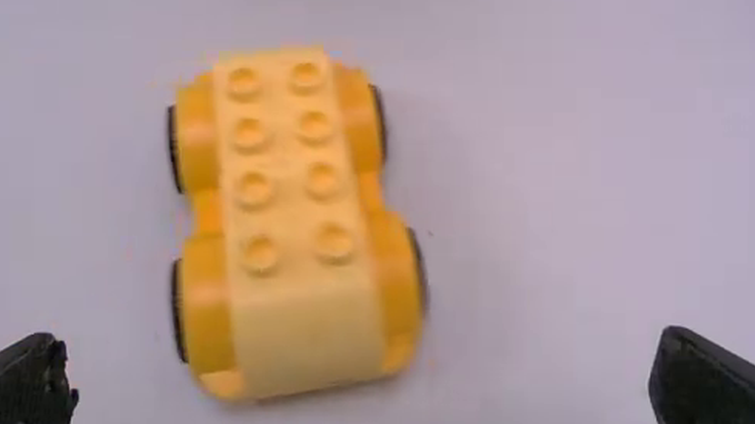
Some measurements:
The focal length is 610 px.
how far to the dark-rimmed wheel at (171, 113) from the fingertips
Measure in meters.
About 0.106m.

